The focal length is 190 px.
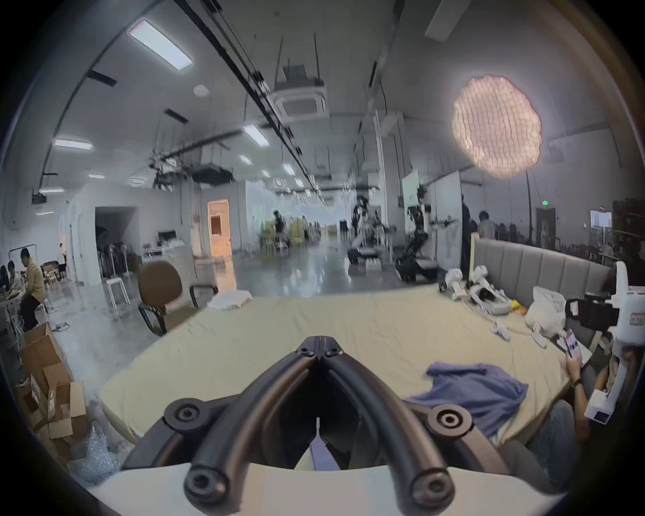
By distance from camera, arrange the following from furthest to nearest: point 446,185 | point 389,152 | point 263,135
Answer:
point 389,152
point 263,135
point 446,185

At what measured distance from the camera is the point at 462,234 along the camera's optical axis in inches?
98.55

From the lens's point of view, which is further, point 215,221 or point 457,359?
point 215,221

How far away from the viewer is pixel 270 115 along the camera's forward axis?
368.2 centimetres

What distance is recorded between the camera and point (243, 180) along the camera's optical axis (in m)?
6.664

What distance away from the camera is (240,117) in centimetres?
474.8

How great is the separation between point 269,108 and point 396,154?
4.314 metres

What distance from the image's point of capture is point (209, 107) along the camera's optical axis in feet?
12.894

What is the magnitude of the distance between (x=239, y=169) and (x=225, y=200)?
1.530 metres

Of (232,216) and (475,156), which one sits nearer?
(475,156)

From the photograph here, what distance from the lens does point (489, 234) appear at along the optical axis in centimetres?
258.3

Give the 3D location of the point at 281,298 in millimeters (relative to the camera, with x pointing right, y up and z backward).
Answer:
(-282, -273, -1259)

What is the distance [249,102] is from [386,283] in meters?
5.926

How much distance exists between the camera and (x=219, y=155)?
6.086 metres

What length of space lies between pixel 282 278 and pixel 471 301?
3265 mm

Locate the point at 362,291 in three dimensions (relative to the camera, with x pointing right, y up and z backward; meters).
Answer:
(0.577, -0.479, -2.722)

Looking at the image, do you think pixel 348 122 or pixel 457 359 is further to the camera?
pixel 348 122

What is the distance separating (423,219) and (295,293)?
90.14 inches

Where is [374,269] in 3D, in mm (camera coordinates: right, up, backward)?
(1050, -230, -3812)

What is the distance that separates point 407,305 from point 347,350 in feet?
1.741

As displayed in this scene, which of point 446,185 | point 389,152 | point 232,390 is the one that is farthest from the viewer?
point 389,152

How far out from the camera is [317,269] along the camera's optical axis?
4.252 m

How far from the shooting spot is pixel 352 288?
2928mm
